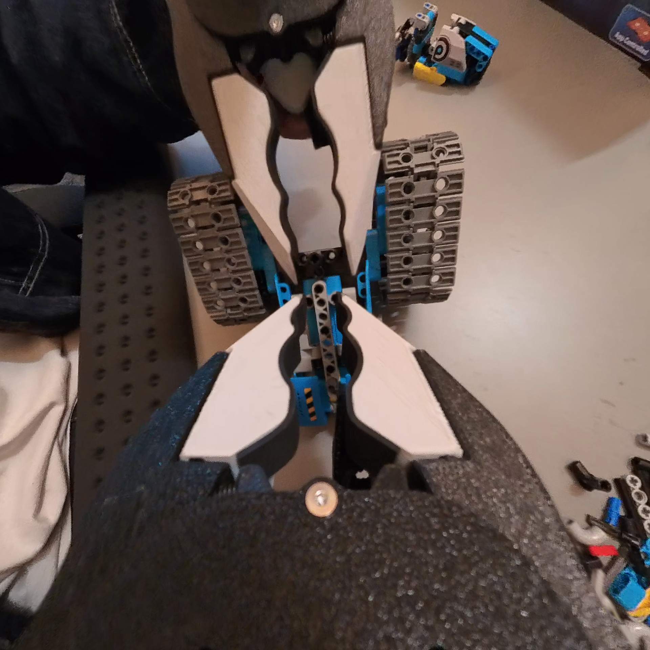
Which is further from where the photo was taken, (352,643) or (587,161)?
(587,161)

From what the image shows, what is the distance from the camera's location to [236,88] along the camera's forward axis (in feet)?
0.41

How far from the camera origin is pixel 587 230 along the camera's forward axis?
22.9 centimetres

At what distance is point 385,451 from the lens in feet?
0.22

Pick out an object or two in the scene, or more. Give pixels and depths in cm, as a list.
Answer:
- tracked brick vehicle (422, 218): 14.4 cm
- grey perforated beam (325, 337): 15.1 cm

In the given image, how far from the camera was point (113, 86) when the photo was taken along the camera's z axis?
0.730ft

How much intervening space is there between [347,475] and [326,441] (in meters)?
0.04

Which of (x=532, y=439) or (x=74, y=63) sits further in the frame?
(x=74, y=63)

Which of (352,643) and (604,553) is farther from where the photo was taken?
(604,553)

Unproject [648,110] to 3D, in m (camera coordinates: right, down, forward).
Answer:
(0.307, -0.203, 0.259)

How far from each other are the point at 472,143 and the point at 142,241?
0.35m

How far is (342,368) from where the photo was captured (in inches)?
6.35

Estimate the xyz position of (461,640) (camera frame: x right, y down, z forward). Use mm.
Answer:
(18, 43, 37)

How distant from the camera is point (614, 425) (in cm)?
18.2

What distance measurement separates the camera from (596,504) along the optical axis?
169 mm

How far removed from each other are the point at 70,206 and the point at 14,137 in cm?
14.0

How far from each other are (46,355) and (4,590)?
0.20 m

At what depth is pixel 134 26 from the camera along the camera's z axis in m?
0.19
